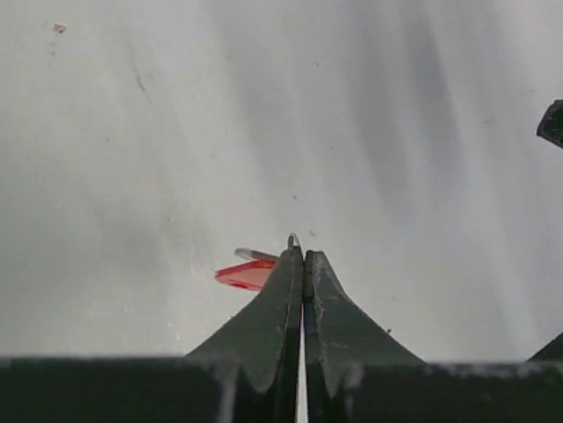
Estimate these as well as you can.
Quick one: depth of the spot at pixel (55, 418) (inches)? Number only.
1.3
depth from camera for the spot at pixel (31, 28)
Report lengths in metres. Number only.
0.212
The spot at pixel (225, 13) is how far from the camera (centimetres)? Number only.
25.8
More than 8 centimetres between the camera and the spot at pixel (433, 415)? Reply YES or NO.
NO
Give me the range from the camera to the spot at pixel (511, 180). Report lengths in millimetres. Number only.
369
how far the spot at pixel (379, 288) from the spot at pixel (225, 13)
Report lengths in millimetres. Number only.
162
